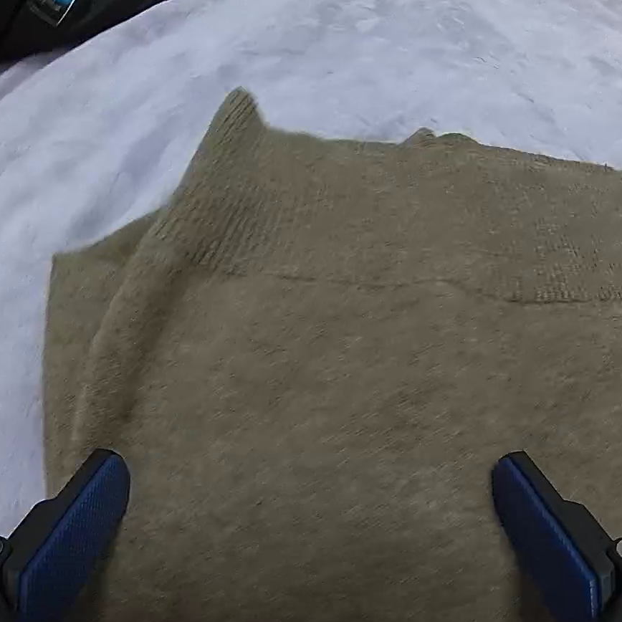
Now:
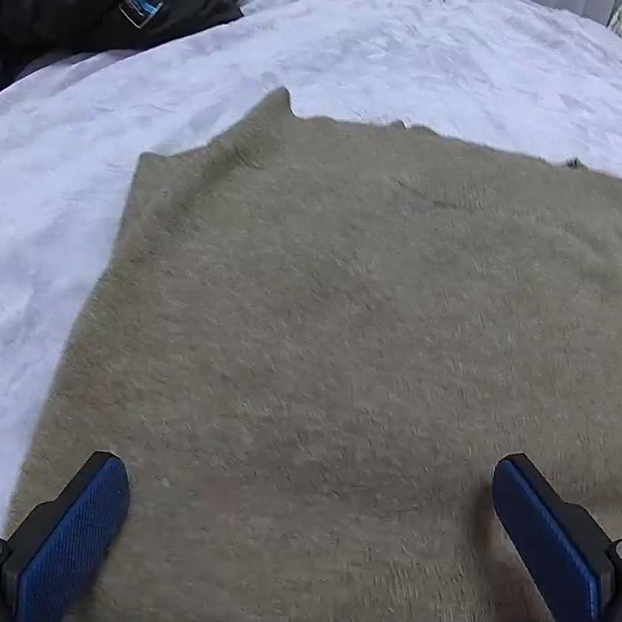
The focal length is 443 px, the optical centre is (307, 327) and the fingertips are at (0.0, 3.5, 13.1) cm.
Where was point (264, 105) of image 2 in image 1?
[221, 137]
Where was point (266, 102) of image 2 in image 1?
[224, 130]
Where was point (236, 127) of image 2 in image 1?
[187, 184]
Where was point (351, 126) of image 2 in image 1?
[361, 151]
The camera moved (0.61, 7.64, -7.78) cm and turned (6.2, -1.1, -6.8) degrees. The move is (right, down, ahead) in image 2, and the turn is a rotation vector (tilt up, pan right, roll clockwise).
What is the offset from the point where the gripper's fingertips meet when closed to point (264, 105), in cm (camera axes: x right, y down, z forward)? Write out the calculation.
Match in image 1: (221, 137)
Lens distortion: too large to triangulate
Depth: about 23.5 cm
Right of the camera: about -2.5 cm
Down from the camera: about -13.0 cm
Offset = (right, down, depth) - fingertips = (-2.5, -13.0, 23.5) - (0.0, 3.5, 13.1) = (-2.5, -16.5, 10.4) cm
Between the fingers? no
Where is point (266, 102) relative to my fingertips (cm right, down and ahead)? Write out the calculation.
Match in image 1: (224, 130)
Lens distortion: too large to triangulate
Depth: about 23.7 cm
Right of the camera: about -2.4 cm
Down from the camera: about -13.3 cm
Offset = (right, down, depth) - fingertips = (-2.4, -13.3, 23.7) - (0.0, 3.5, 13.1) = (-2.4, -16.8, 10.6) cm
Between the fingers? no
